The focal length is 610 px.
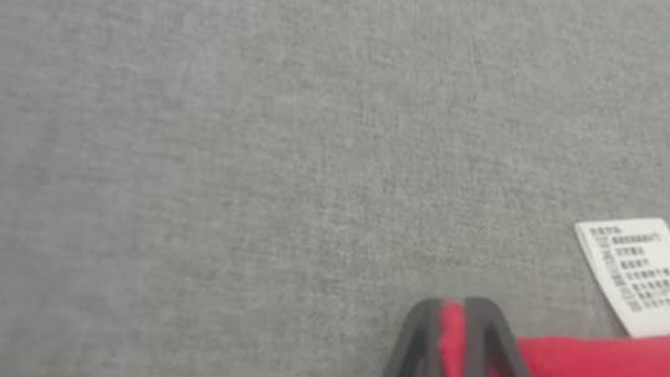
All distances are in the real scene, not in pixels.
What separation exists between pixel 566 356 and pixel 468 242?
0.031m

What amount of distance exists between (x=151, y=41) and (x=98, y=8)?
0.48 inches

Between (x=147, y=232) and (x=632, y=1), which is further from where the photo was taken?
(x=632, y=1)

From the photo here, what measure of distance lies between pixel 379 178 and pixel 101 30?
2.36 inches

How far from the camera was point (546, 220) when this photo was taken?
0.427 feet

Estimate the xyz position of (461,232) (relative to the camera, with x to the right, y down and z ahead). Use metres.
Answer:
(0.026, 0.009, 0.122)

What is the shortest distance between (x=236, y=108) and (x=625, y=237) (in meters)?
0.090

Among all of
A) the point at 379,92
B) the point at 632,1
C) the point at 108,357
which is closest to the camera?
the point at 108,357

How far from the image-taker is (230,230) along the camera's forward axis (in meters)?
0.111

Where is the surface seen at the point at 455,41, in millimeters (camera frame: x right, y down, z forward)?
(31, -38, 160)

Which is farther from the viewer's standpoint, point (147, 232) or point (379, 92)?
point (379, 92)

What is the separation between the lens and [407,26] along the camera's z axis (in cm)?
15.8

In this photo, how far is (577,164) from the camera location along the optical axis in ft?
0.473

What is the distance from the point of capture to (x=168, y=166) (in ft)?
0.381

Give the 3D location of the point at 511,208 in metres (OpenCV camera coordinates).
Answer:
(0.039, 0.004, 0.130)

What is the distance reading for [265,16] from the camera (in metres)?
0.146

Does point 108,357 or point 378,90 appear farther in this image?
point 378,90

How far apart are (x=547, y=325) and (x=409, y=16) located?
0.288 ft

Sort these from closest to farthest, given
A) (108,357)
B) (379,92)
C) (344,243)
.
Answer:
(108,357), (344,243), (379,92)

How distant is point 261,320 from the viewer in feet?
0.334

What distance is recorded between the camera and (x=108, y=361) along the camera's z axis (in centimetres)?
9.3

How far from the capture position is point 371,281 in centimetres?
11.1
